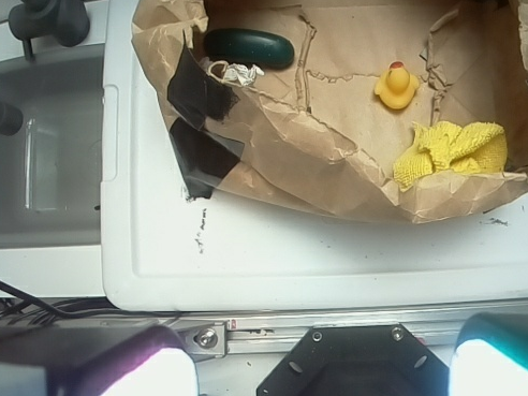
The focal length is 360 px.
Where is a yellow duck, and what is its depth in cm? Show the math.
Pixel: (396, 87)
Edges: (383, 72), (410, 100)
Size in the image = sqrt((410 - 383)^2 + (100 - 72)^2) = 39 px
Physical size ≈ 3.1 cm
Depth = focal length * physical size / size in the image = 360 * 3.1 / 39 = 28.6 cm
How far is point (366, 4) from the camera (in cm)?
30.0
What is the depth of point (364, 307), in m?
0.281
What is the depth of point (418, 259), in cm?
28.4
